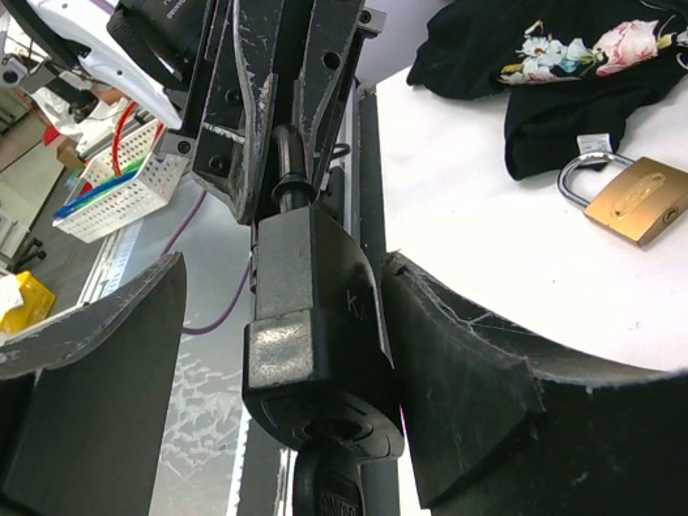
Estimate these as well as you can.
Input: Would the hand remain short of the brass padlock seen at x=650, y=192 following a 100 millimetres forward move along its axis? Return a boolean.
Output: true
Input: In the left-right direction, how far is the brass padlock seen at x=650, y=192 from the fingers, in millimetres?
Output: Probably 277 millimetres right.
